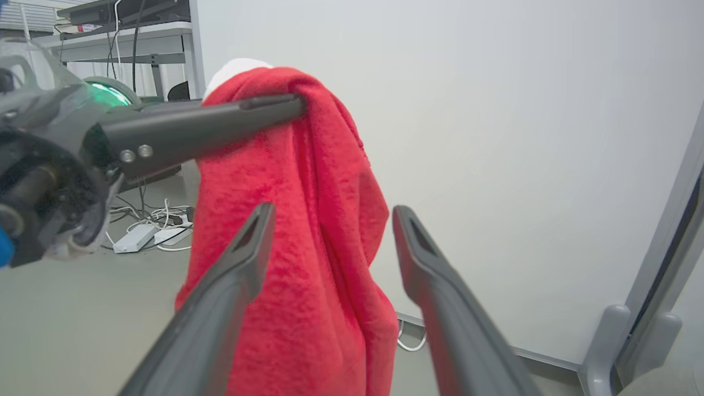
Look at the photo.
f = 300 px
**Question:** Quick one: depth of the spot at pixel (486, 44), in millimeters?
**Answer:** 496 millimeters

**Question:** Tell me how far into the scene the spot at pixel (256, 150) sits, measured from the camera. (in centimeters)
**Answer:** 11.9 centimeters

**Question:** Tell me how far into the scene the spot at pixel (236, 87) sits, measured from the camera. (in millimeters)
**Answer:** 116 millimeters

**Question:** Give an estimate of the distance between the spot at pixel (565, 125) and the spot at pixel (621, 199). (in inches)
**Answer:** 6.1 inches

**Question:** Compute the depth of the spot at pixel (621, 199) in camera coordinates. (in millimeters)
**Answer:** 497 millimeters

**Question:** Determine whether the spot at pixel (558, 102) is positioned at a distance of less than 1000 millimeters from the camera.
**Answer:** Yes

